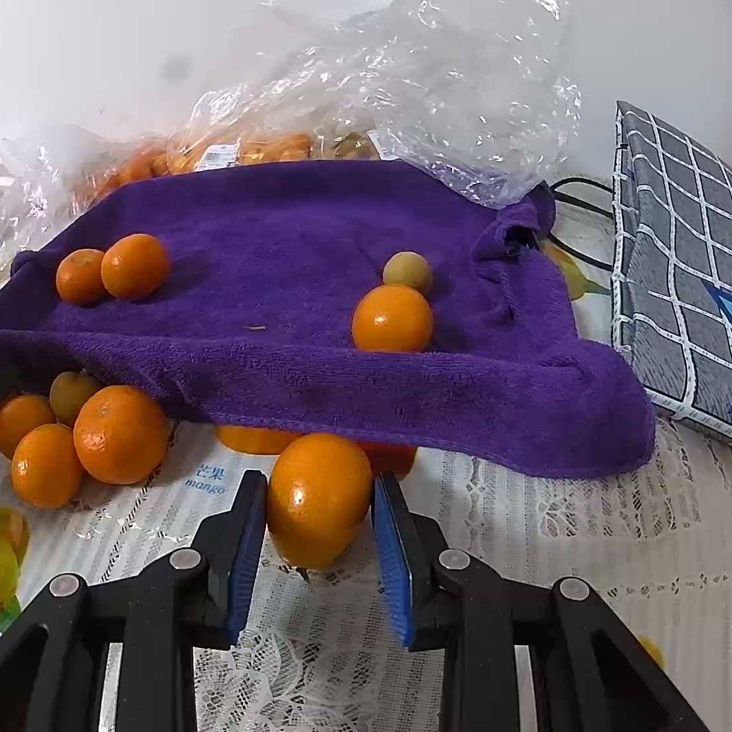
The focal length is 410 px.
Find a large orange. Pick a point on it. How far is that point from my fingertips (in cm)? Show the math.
Where the fingertips would meet: at (322, 490), depth ≈ 12.9 cm
Large orange: at (319, 499), depth ≈ 10.6 cm
Forward = object depth - fingertip depth = 10.6 - 12.9 = -2.3 cm
Right of the fingertips ≈ -0.1 cm
Down from the fingertips ≈ -0.4 cm
Total distance = sqrt(forward^2 + right^2 + down^2) = sqrt((-2.3)^2 + (-0.1)^2 + (-0.4)^2) = 2.3 cm
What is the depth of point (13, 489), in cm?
14.7
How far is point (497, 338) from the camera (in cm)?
16.5
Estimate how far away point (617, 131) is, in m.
0.232
